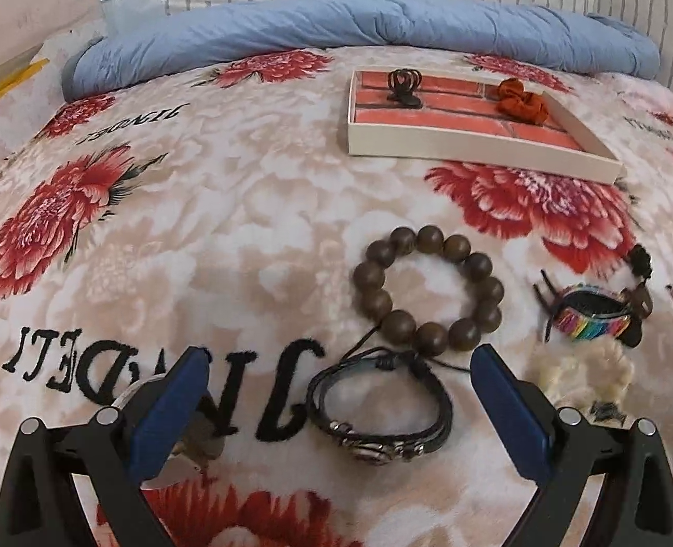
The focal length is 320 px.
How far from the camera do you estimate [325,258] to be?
0.21 metres

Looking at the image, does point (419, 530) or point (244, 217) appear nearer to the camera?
point (419, 530)

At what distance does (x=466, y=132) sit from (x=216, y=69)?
63.1 centimetres

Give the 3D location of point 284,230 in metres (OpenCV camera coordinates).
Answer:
(-0.038, -0.031, 0.230)

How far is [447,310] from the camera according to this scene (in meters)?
0.19

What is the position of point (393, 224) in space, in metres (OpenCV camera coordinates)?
(0.043, -0.036, 0.235)

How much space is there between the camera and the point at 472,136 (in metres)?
0.26

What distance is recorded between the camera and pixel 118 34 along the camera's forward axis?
76.0cm

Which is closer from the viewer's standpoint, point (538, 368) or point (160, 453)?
point (160, 453)

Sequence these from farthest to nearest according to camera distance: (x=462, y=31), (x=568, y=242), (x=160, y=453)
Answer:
1. (x=462, y=31)
2. (x=568, y=242)
3. (x=160, y=453)

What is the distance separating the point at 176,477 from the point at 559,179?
409 mm

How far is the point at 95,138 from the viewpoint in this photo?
41.6cm

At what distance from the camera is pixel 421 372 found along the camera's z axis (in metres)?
0.16

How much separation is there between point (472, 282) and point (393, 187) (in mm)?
108

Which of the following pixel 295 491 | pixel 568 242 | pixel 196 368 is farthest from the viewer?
pixel 568 242

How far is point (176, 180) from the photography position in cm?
28.6

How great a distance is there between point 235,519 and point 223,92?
0.57 m

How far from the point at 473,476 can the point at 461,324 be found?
0.271ft

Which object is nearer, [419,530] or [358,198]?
[419,530]

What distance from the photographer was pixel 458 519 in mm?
108

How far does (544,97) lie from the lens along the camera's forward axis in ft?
1.30

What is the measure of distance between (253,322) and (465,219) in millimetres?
174

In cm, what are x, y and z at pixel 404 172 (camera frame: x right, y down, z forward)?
(6.1, -9.0, 27.5)
